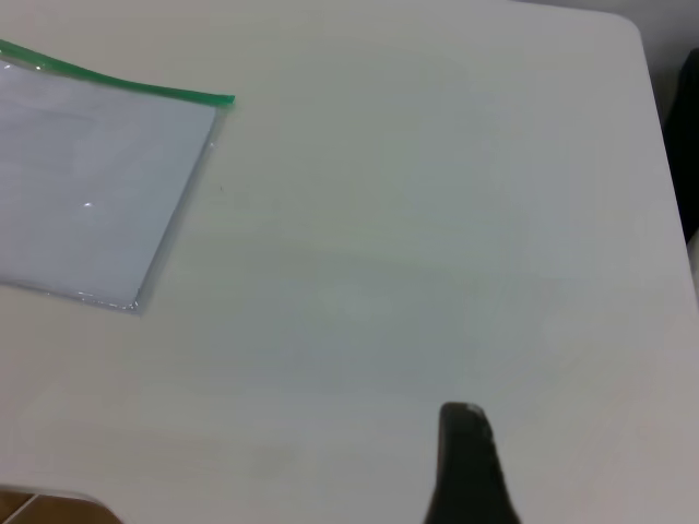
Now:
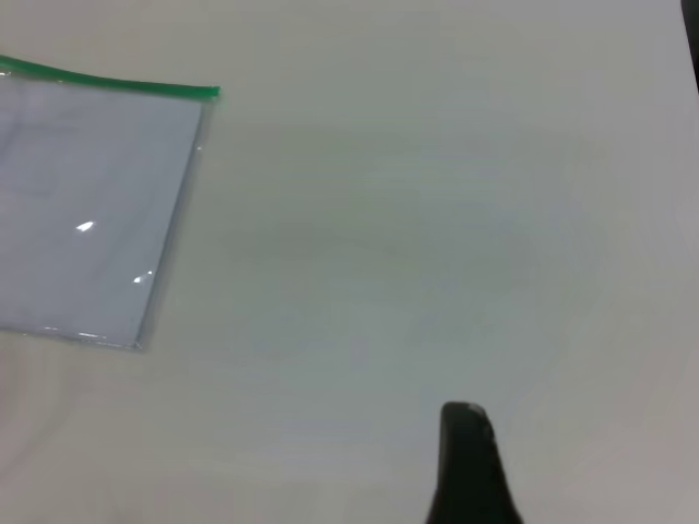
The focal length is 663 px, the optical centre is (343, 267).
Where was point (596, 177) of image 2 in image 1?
[571, 200]
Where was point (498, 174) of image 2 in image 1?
[482, 190]
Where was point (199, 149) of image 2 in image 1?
[210, 146]
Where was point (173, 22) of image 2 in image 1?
[196, 42]
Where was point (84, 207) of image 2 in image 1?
[97, 185]
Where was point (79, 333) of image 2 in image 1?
[78, 292]
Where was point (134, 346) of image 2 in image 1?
[132, 307]
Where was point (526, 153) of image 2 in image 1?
[509, 175]
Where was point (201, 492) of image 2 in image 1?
[182, 445]
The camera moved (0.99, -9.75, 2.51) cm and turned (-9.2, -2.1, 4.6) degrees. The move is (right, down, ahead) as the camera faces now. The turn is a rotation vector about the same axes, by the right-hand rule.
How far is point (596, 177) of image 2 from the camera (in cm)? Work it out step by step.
Same point in image 1: (571, 200)
Lens distortion: small
With the camera's turn undone = (571, 200) rotated by (9.2, 2.1, -4.6) degrees = (596, 68)
Parallax in y = 68 - 177 = -109 px
Pixels from centre = 68 - 267 = -199 px
Depth = (focal length × move down - pixels from centre × move ahead) / parallax = (663 × (-9.75) - (-199) × 2.51) / (-109) = (-6464.25 - (-499.49)) / (-109) = -5964.76 / (-109) = 54.7 cm
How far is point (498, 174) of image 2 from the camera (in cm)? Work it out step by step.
Same point in image 1: (482, 190)
Lens distortion: small
With the camera's turn undone = (482, 190) rotated by (9.2, 2.1, -4.6) degrees = (501, 65)
Parallax in y = 65 - 174 = -109 px
Pixels from centre = 65 - 267 = -202 px
Depth = (focal length × move down - pixels from centre × move ahead) / parallax = (663 × (-9.75) - (-202) × 2.51) / (-109) = (-6464.25 - (-507.02)) / (-109) = -5957.23 / (-109) = 54.7 cm
